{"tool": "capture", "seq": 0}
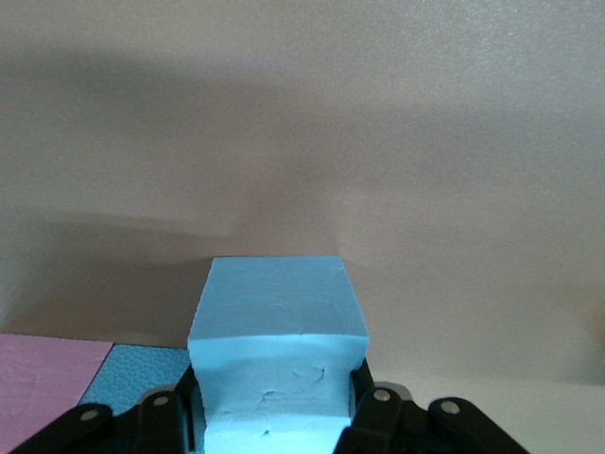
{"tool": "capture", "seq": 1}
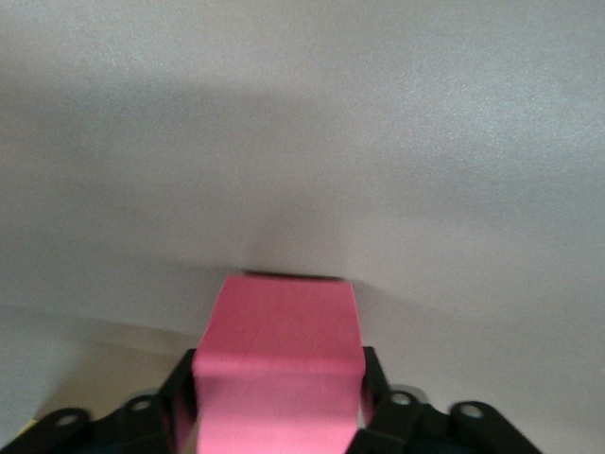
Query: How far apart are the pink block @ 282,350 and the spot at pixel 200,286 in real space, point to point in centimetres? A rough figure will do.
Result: It comes to 8 cm.
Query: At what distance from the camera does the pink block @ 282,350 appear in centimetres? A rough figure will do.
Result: Looks like 13 cm.
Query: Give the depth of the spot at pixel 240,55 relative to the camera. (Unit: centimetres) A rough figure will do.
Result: Maybe 16 cm.
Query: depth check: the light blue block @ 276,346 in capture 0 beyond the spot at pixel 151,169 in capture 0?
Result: no
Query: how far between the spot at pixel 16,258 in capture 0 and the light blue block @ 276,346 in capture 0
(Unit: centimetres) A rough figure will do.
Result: roughly 14 cm
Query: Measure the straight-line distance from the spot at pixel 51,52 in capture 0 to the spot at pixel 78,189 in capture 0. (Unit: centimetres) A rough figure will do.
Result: Somewhere around 5 cm.
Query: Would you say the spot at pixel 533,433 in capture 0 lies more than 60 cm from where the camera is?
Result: no
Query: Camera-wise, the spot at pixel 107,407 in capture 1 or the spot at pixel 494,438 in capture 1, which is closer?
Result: Pretty sure it's the spot at pixel 494,438 in capture 1.
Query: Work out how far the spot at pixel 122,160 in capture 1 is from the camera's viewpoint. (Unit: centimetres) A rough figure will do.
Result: The spot at pixel 122,160 in capture 1 sits about 18 cm away.
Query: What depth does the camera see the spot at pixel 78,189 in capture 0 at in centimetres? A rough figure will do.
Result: Depth: 16 cm.
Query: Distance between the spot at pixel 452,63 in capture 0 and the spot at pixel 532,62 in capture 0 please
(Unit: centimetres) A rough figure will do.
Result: I get 3 cm.
